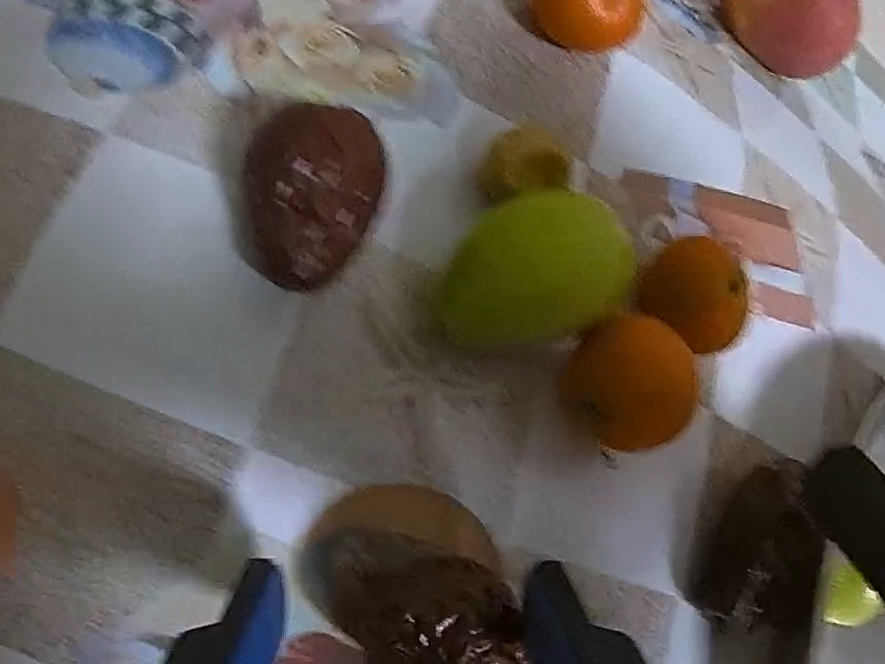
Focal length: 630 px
(1) To place the green mango seen at column 549, row 262 at the dark wrinkled fruit seen at column 315, row 165, which direction across the image would it travel, left or right?
Solution: left
(2) Please say whether the dark wrinkled fruit seen at column 315, row 165 appears left or right of the peach-coloured apple seen at column 788, row 3 in the photo.
Solution: left
(3) Is a gripper opening of 0.7 inches wide enough to fit around the green mango seen at column 549, row 262? Yes or no?
Solution: No.
(4) With the peach-coloured apple seen at column 788, row 3 as the fixed target, is the green mango seen at column 549, row 262 moved down or up in the image?
Solution: up
(5) For the dark wrinkled fruit seen at column 315, row 165 to reach the peach-coloured apple seen at column 788, row 3, which vertical direction in the image does it need to move?
Solution: up
